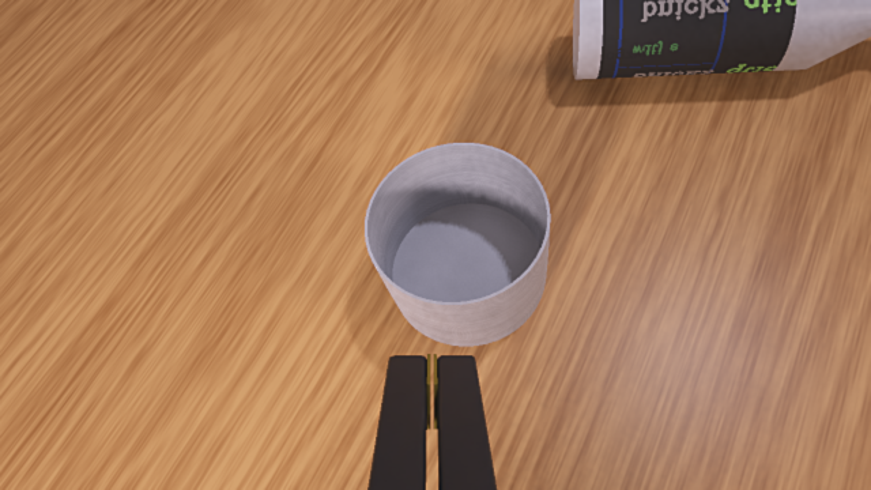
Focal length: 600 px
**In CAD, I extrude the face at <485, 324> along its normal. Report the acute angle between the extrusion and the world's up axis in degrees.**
89

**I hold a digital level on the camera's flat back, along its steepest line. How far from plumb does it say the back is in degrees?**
61

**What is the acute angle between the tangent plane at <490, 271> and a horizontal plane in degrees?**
0

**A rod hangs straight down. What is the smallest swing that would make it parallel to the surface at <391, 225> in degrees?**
1

